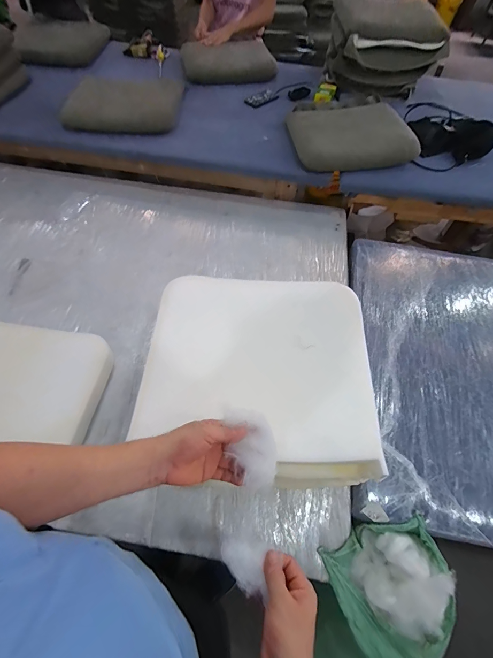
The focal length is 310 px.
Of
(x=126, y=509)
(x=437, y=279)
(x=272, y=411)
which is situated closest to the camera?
(x=272, y=411)

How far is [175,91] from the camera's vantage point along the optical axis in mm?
1273

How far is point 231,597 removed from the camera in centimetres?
107.4

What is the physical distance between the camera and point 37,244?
1.105m

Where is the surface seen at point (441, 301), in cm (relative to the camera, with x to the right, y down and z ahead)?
(63.3, -8.9, 100.4)

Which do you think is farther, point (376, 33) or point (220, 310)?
point (376, 33)

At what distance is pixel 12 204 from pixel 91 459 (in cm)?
125.6

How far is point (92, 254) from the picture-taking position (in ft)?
3.610

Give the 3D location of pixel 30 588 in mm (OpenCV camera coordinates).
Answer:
(-160, 192, 229)

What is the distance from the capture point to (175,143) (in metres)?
1.250

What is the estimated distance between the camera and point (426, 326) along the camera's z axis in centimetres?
95.2

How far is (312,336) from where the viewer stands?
0.647m

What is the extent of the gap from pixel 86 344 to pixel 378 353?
0.804 m

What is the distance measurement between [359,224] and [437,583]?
115.0cm

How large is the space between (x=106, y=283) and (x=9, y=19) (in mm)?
2052

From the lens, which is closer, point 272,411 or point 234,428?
point 234,428

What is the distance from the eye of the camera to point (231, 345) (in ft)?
2.221

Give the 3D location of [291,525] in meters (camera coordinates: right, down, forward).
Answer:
(0.099, 0.431, 0.682)

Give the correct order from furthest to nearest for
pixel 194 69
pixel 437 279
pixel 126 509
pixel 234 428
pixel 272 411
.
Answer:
pixel 194 69 > pixel 437 279 > pixel 126 509 > pixel 272 411 > pixel 234 428

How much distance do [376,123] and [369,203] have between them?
0.854 ft

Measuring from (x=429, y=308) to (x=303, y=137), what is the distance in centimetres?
76.0

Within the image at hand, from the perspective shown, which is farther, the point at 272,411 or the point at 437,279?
the point at 437,279

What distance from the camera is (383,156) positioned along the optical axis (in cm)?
110.8
